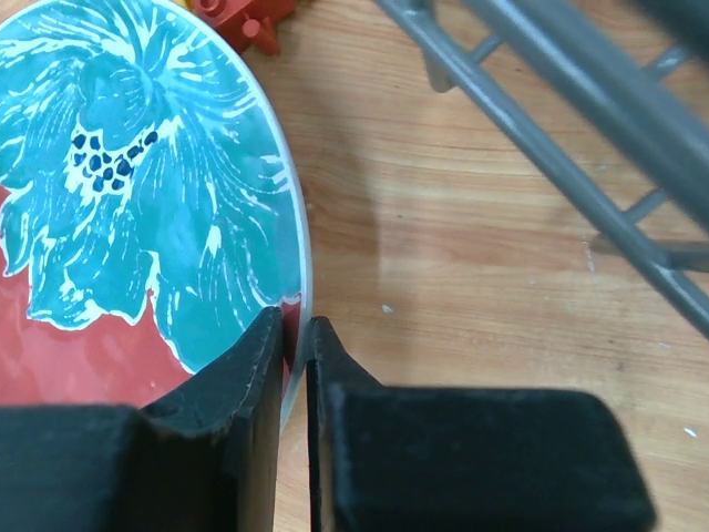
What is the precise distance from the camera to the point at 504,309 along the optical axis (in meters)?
0.176

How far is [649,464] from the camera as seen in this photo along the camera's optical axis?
0.168 meters

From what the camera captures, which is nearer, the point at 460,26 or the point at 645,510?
the point at 645,510

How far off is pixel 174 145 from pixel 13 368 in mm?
129

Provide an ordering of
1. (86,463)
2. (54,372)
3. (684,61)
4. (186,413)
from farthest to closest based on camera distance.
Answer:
1. (54,372)
2. (684,61)
3. (186,413)
4. (86,463)

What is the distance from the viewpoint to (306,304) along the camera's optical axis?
0.136 metres

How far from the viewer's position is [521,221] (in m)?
0.173

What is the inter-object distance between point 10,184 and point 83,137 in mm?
49

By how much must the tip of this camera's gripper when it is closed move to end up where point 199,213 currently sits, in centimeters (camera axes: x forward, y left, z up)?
(2.3, 3.9, 3.7)

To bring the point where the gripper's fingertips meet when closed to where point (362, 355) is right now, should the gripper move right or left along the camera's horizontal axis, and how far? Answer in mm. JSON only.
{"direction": "right", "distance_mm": 21}

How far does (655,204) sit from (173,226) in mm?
165

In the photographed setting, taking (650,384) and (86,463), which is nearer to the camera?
(86,463)

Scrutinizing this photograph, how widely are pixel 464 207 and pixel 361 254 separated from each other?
0.138 ft

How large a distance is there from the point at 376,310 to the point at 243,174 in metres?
0.072

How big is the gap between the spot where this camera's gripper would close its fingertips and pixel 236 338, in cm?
3.0

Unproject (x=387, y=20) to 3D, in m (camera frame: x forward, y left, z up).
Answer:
(0.181, -0.012, 0.093)

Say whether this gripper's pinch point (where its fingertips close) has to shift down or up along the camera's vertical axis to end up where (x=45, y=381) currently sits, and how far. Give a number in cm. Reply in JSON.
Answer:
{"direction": "down", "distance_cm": 3.4}

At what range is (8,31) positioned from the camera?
0.182m

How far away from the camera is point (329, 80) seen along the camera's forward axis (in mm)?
187

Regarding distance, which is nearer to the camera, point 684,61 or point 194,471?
point 194,471

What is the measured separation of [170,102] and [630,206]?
165 mm

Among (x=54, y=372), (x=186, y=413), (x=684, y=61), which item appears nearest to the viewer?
(x=186, y=413)

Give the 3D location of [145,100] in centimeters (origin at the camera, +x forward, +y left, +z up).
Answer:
(17.6, 8.0, 6.4)

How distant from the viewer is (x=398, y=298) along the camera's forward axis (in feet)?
0.605

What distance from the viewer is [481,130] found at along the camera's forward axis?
0.175 metres

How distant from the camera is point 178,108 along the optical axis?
0.170 m

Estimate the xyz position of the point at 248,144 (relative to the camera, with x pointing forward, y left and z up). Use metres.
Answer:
(0.155, 0.035, 0.040)
